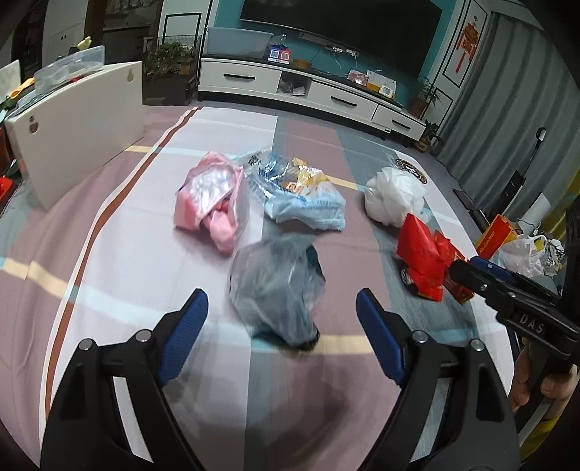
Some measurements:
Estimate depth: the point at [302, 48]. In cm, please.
around 133.5 cm
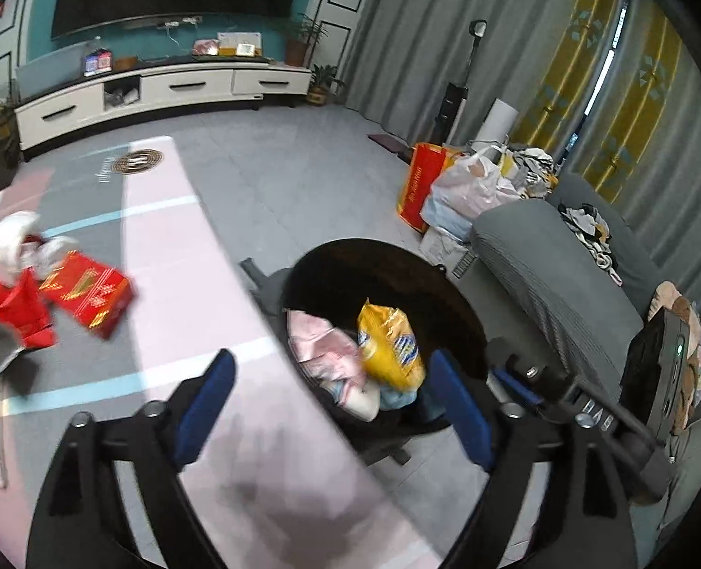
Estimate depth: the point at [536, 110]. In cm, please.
around 114.7 cm
